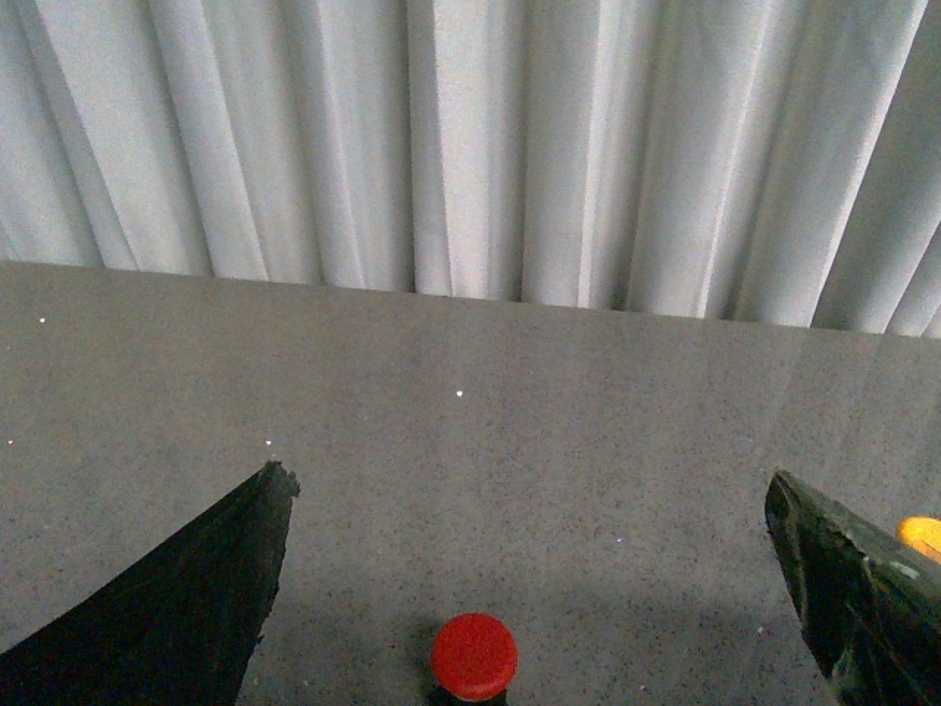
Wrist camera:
Operator: From the wrist camera view, how far is the red button from the fingertips?
Robot: Distance from the claw tips to the red button is estimated at 18.8 cm.
